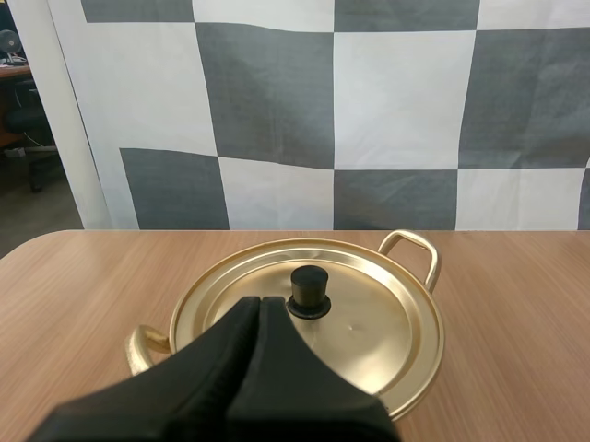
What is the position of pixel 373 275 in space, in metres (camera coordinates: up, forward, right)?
(-0.042, 0.273, 0.055)

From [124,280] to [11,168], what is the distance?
126.93 inches

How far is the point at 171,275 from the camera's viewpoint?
15.19 inches

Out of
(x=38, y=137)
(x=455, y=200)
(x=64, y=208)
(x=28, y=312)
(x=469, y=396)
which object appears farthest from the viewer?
(x=38, y=137)

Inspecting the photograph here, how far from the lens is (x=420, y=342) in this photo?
0.21m

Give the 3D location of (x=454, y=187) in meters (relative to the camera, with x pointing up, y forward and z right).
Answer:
(0.041, 0.449, 0.191)

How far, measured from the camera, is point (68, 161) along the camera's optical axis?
50.0cm

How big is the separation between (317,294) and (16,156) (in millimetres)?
3735

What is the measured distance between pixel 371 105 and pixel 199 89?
210mm

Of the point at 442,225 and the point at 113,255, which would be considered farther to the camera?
the point at 442,225

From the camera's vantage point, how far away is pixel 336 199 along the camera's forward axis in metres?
0.46

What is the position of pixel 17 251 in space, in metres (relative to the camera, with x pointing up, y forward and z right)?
(-0.039, 0.435, -0.348)

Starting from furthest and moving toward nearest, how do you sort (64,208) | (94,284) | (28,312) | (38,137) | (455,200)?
1. (38,137)
2. (64,208)
3. (455,200)
4. (94,284)
5. (28,312)

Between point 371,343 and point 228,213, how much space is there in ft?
1.16

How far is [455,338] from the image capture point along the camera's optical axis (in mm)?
300

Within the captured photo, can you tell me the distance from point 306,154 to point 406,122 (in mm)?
125

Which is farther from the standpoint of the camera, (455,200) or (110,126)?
(110,126)

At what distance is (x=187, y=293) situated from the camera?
0.25 m

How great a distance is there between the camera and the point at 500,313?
0.32 meters

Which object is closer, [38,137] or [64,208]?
[64,208]

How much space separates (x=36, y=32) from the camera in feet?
1.41

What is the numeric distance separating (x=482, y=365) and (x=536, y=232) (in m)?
0.25

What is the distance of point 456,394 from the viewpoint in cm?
25.3
